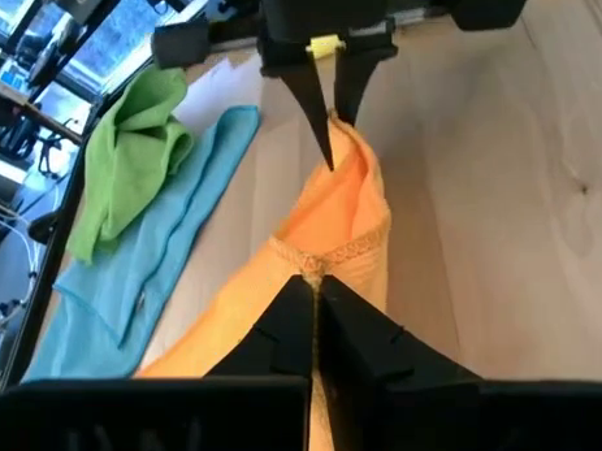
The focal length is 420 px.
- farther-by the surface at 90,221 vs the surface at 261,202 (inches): 5
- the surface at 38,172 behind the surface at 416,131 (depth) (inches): 161
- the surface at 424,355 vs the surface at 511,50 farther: surface at 511,50
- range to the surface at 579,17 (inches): 9
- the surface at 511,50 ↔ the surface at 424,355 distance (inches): 10
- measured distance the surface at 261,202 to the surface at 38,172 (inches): 194
